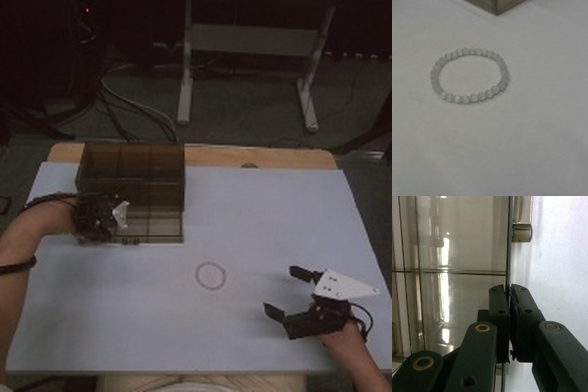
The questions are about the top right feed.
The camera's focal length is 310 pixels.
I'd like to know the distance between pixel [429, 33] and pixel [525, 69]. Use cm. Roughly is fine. Straight line: 10 centimeters.
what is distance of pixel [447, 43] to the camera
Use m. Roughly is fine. Around 0.28 meters.
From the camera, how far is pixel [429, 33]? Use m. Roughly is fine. Pixel [429, 33] sits about 0.29 meters away.
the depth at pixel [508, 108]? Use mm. Around 215 millimeters.
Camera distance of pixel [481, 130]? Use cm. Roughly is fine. Maybe 20 centimeters.
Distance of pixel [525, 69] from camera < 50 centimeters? Yes
